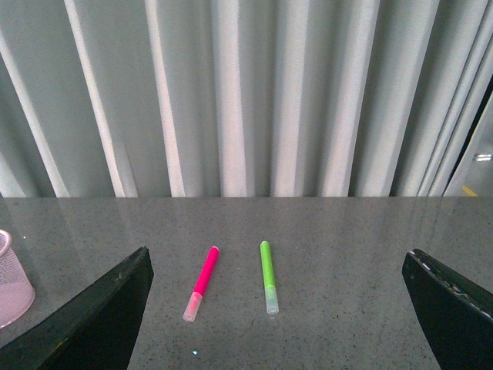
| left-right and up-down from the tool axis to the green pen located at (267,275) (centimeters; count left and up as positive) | [-2.1, -26.5] |
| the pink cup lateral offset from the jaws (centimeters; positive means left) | +30.7 |
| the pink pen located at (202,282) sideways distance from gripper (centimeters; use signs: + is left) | +7.2 |
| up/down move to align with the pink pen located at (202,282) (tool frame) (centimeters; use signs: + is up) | -26.3 |
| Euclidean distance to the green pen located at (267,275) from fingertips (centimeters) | 36.4 |
